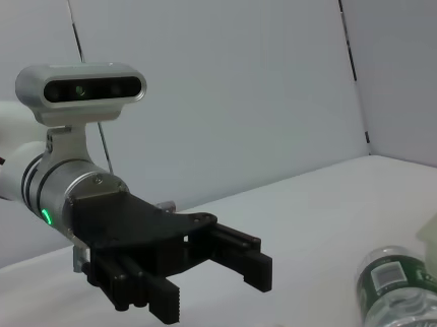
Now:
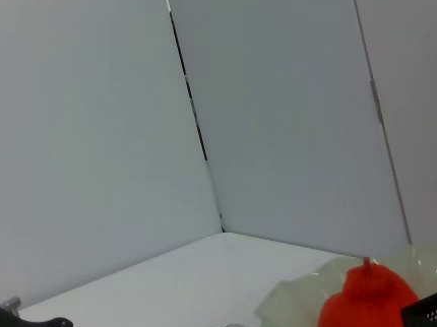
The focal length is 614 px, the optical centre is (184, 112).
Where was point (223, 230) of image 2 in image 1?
[369, 152]
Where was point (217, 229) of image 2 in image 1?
[364, 151]
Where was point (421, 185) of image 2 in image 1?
out of view
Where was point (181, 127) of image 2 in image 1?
[330, 42]
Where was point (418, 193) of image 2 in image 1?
out of view
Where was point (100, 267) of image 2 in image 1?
[241, 181]
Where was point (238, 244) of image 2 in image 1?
[388, 167]
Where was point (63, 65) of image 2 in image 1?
out of view
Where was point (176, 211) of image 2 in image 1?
[320, 130]
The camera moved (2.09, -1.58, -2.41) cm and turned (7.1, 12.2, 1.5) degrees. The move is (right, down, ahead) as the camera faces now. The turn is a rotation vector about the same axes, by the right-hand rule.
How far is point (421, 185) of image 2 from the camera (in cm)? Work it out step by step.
Same point in image 1: out of view, so can't triangulate
Depth ~ 64.4 cm
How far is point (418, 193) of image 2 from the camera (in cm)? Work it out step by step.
Same point in image 1: out of view, so can't triangulate
Depth ~ 65.1 cm
